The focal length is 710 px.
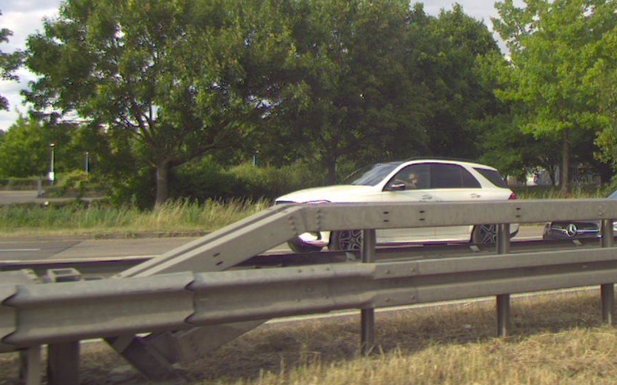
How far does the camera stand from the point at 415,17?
43.8 m

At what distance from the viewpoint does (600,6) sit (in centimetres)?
3466

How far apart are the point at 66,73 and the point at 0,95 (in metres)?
4.16

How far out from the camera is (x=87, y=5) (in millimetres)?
27227

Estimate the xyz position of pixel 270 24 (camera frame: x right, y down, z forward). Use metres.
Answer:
(-1.40, -5.95, 25.91)

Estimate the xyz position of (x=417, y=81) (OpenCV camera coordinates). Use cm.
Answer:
(653, -638, 4157)

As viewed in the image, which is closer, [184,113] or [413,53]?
[184,113]

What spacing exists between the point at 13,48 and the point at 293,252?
25221 millimetres

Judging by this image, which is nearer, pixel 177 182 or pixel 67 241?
pixel 67 241

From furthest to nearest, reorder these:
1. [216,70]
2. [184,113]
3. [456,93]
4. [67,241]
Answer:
[456,93] > [184,113] > [216,70] > [67,241]

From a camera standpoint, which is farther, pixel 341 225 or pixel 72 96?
pixel 72 96

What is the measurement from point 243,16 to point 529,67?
14.8m

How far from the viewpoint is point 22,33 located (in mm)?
26615

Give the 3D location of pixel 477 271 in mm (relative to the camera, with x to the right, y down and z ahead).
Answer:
(1347, 600, 5566)

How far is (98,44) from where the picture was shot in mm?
25368

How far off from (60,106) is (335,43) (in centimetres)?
1293

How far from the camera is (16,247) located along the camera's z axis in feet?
49.3

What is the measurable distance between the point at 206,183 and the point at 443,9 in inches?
947

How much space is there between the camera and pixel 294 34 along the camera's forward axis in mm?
30918

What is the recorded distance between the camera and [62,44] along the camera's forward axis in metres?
24.6

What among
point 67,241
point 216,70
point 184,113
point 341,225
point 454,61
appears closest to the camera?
point 341,225

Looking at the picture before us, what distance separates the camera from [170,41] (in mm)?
23908

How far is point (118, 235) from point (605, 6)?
27.7m
